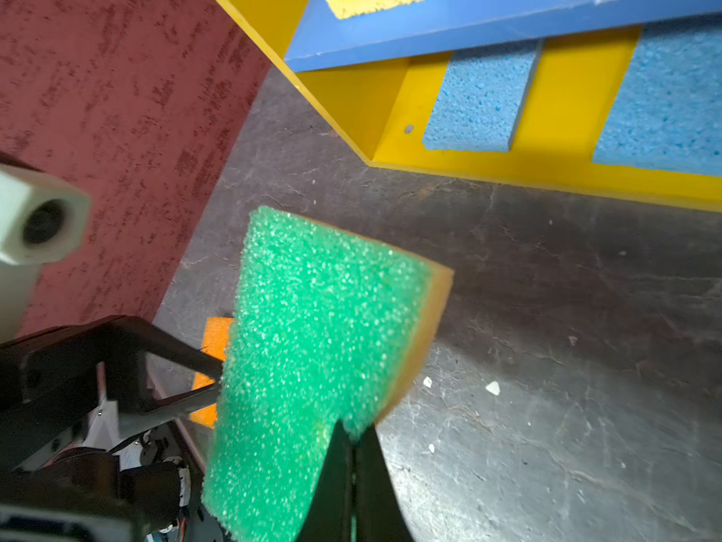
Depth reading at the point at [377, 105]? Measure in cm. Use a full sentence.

In this image, the depth of the point at [377, 105] is roughly 30.8 cm.

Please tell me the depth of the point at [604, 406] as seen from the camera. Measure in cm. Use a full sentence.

The camera sees the point at [604, 406] at a depth of 19.2 cm.

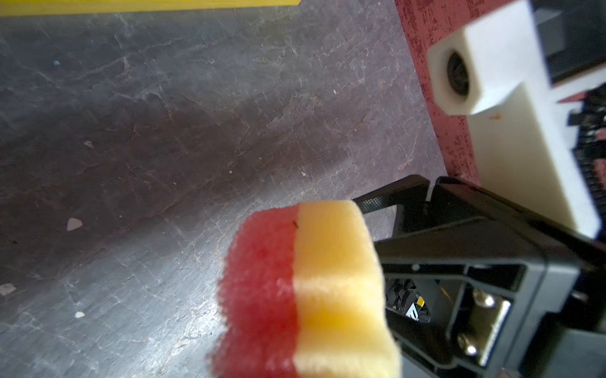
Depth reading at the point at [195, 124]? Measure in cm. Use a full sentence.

In this image, the depth of the point at [195, 124] is roughly 21.5 cm.

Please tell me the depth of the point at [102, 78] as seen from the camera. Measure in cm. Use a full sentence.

The camera sees the point at [102, 78] at a depth of 18.0 cm.

